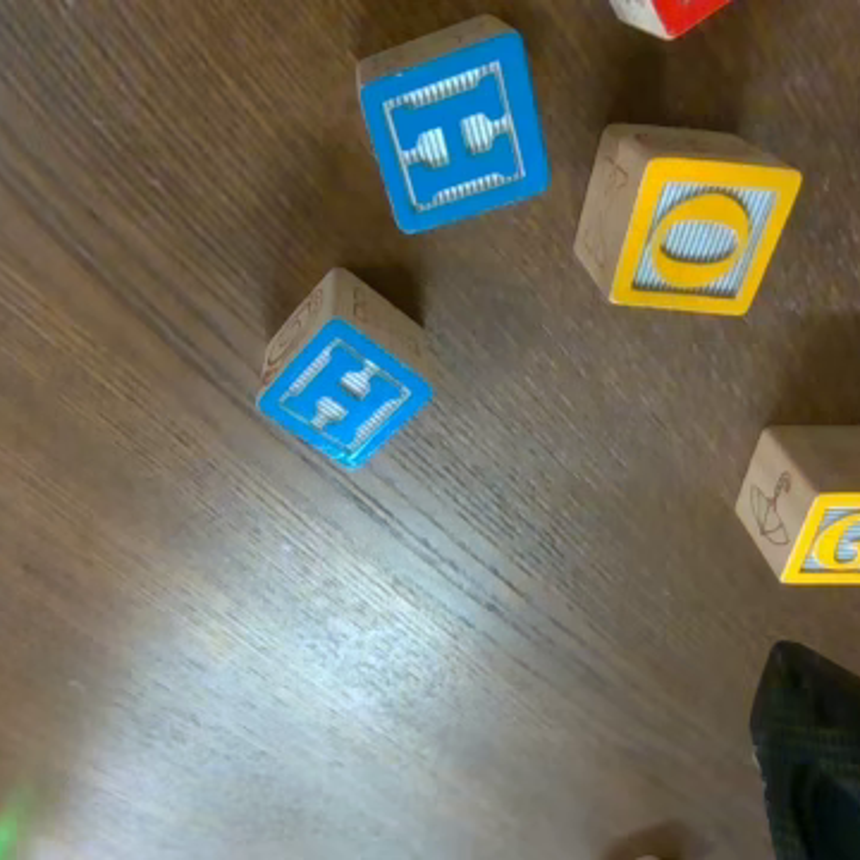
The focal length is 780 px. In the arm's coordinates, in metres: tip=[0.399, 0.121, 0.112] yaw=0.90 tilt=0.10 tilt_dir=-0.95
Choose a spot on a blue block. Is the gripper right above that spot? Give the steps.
Blue block: at (347, 392)
Where the gripper would land: (333, 369)
Offset right in the image ≈ 0.004 m
Offset up in the image ≈ -0.006 m
Image right, in the arm's axes = (cos(yaw), sin(yaw)) = (cos(0.90), sin(0.90)) = (0.622, 0.783)
Image up, in the arm's axes = (-sin(yaw), cos(yaw)) = (-0.783, 0.622)
Move = offset right × image right + offset up × image up = 0.004 × (0.622, 0.783) + (-0.006) × (-0.783, 0.622) = (0.007, -0.001) m
New position = tip + move = (0.399, 0.121) + (0.007, -0.001) = (0.406, 0.120) m
Length of the move = √(0.007² + (-0.001)²) = 0.007 m
Lined up (within 0.02 m)? 0.007 < 0.02, so yes
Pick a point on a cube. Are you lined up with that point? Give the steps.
Cube: at (834, 500)
Where the gripper would land: (333, 369)
Offset right in the image ≈ 0.122 m
Offset up in the image ≈ -0.033 m
Image right, in the arm's axes = (cos(yaw), sin(yaw)) = (cos(0.90), sin(0.90)) = (0.622, 0.783)
Image up, in the arm's axes = (-sin(yaw), cos(yaw)) = (-0.783, 0.622)
Move = offset right × image right + offset up × image up = 0.122 × (0.622, 0.783) + (-0.033) × (-0.783, 0.622) = (0.102, 0.075) m
New position = tip + move = (0.399, 0.121) + (0.102, 0.075) = (0.501, 0.196) m
Length of the move = √(0.102² + 0.075²) = 0.127 m
Lined up (within 0.02 m)? 0.127 ≥ 0.02, so no
